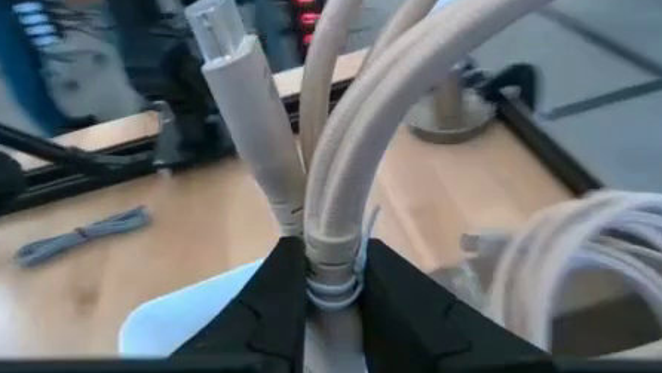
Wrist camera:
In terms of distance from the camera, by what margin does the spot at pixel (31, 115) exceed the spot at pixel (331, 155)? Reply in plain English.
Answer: Around 1.991 m, I think.
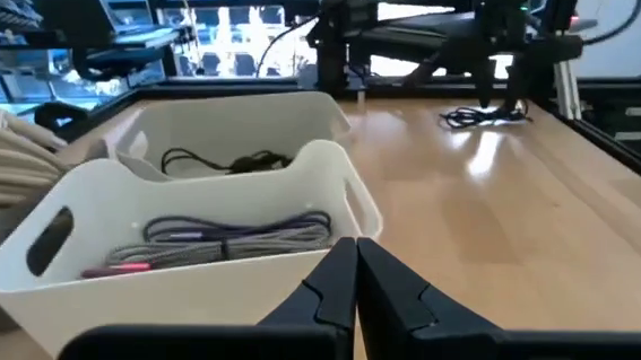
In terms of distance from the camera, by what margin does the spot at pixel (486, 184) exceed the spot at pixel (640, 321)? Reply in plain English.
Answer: Around 0.160 m, I think.
